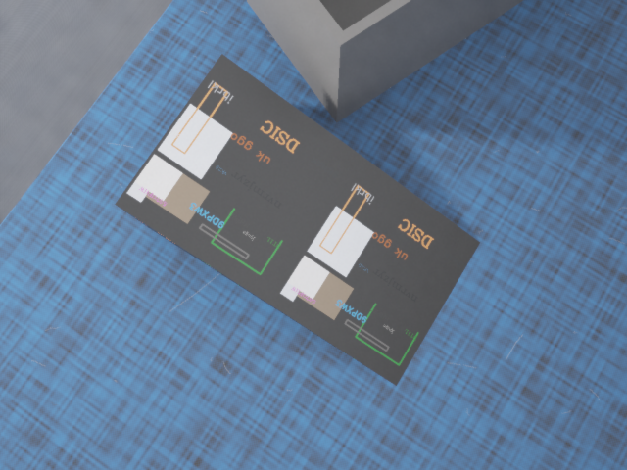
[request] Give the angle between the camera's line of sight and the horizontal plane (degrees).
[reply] 79 degrees.
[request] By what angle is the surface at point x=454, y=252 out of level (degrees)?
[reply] 18 degrees.
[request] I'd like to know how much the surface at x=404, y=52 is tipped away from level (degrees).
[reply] 90 degrees.
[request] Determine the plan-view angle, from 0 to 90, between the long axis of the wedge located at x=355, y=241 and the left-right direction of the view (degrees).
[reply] 32 degrees.
